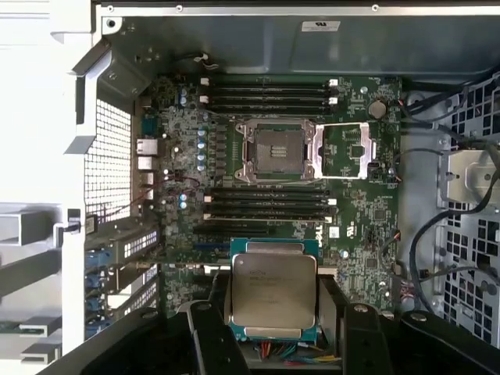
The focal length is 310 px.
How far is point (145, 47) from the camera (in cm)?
28.8
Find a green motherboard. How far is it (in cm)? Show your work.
Location: (337, 207)
Edges: (160, 194), (397, 190)
Size in the image = sqrt((397 - 160)**2 + (194 - 190)**2) = 237 px
Actual size ~ 28.4 cm
Depth = focal length * actual size / size in the image = 310 * 28.4 / 237 = 37.1 cm
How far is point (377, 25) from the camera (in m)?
0.234
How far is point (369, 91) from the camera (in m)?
0.363
